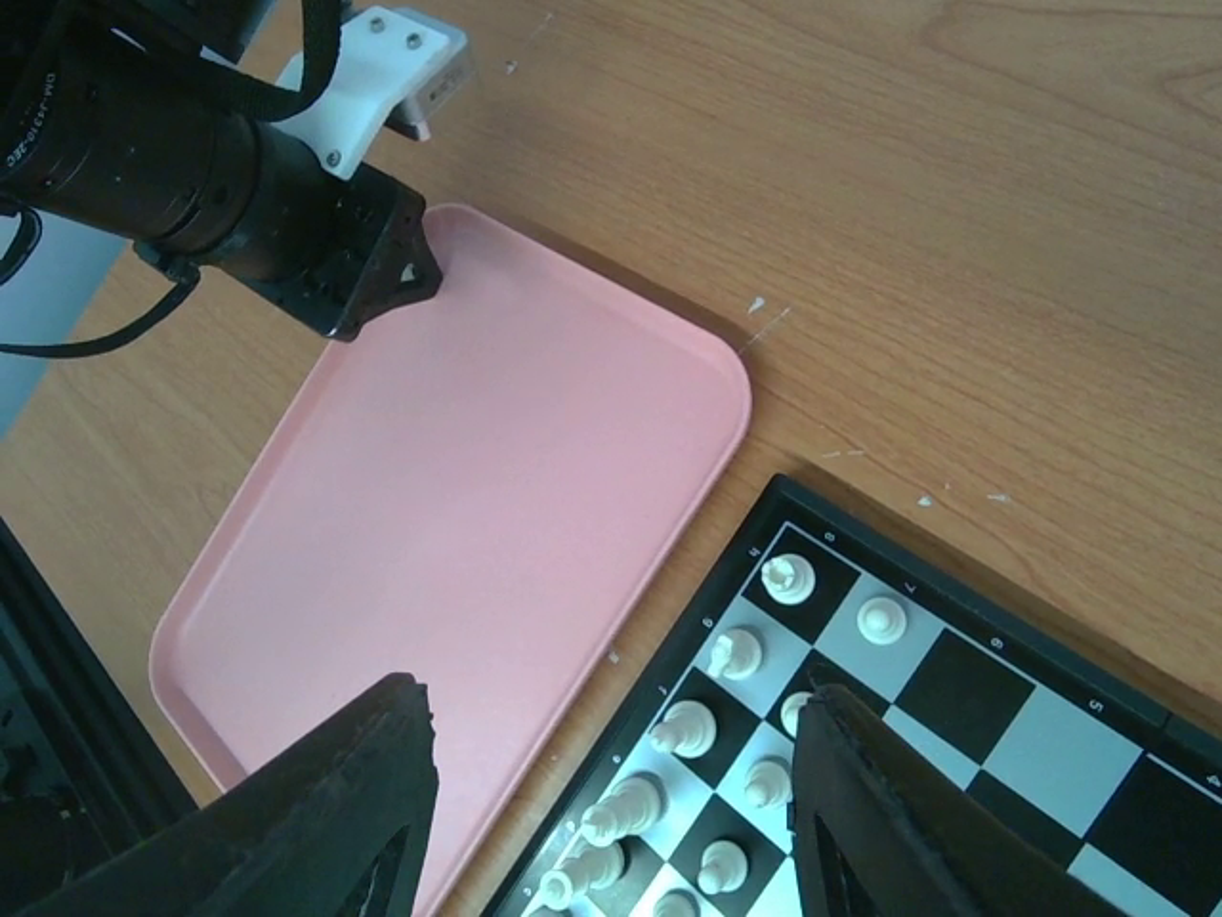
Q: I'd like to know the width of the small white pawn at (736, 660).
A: 1.9 cm
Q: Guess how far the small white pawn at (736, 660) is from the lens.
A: 27.0 cm
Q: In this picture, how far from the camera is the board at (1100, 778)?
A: 22.4 cm
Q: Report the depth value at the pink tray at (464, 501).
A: 35.3 cm
